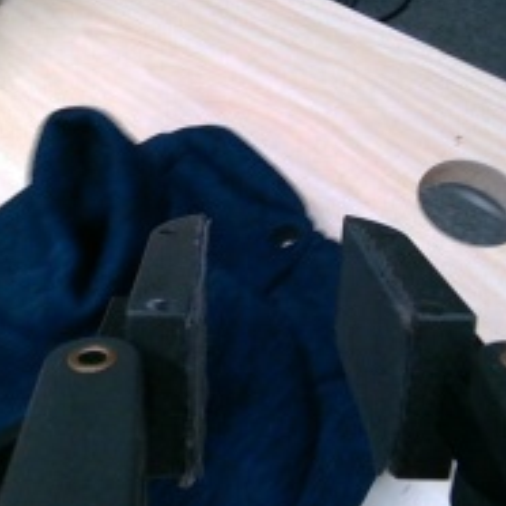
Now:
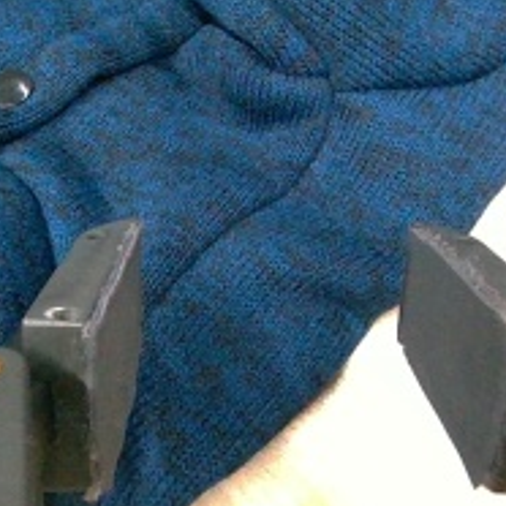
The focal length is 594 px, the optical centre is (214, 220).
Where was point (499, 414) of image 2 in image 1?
on the gripper
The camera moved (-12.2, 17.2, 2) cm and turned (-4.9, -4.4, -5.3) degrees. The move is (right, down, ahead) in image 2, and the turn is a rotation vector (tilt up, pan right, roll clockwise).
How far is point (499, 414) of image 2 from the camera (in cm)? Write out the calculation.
In image 1: it moves with the camera, so can't triangulate
Depth ~ 6.7 cm
